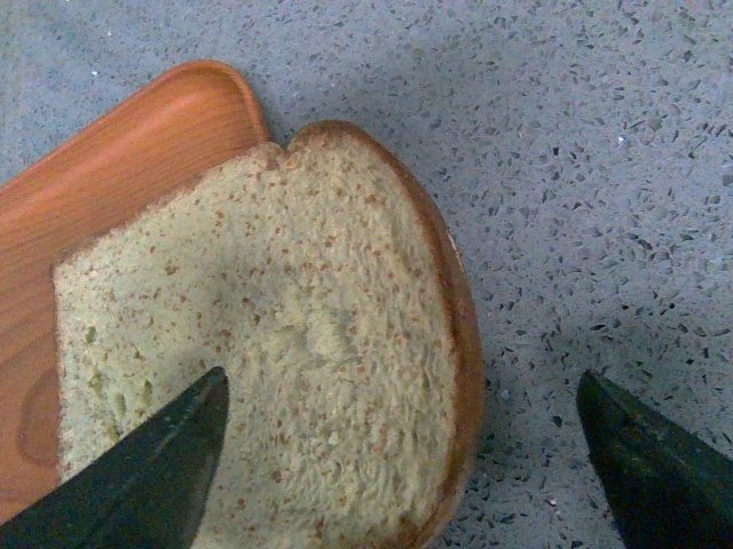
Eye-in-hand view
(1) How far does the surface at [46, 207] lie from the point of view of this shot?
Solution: About 203 mm
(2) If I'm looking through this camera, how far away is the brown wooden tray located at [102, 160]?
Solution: About 195 mm
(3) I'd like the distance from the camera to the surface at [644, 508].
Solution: About 80 mm
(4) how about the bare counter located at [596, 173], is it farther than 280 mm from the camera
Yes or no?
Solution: No
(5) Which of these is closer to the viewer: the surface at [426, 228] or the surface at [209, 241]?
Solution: The surface at [426, 228]
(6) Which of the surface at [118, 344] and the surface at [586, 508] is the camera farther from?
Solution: The surface at [118, 344]
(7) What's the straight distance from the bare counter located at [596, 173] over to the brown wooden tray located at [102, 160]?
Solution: About 191 mm
